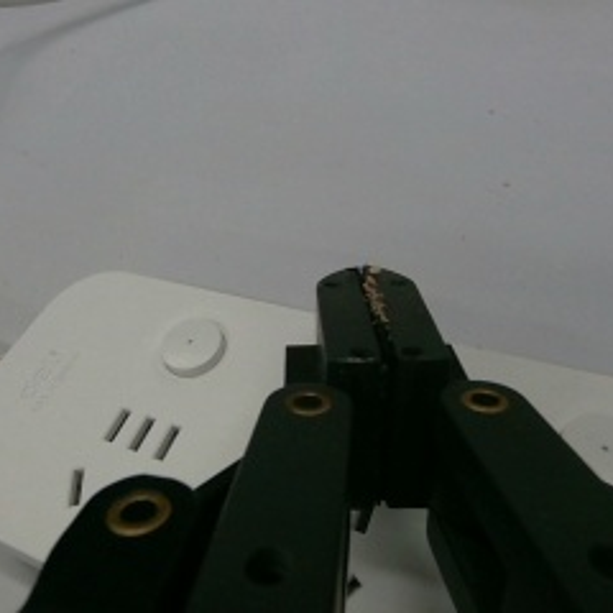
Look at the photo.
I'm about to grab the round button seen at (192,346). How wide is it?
1.5 centimetres.
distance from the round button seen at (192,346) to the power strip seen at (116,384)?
1.9 centimetres.
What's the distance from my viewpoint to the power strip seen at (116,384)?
12.6 centimetres.
